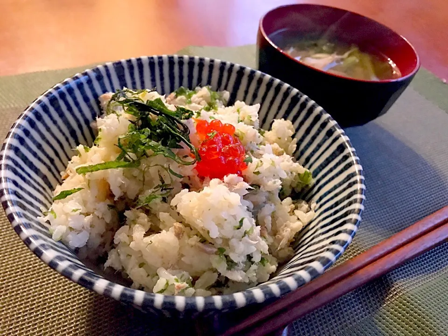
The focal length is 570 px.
depth from camera for the salmon roe at column 219, row 150
Roughly is fine.
=> around 226 mm
Check whether the white steamed rice at column 192, row 208 lies at a greater depth than the spot at pixel column 62, row 157. Write 1 for yes and 0 for no.
=> 0
What's the distance from my viewpoint to the chopped shiso garnish at column 148, row 132? Roughly is fine.
=> around 228 mm
How far is the spot at pixel column 113, row 79 from me, looking through this camera? Roughly is fine.
=> around 263 mm
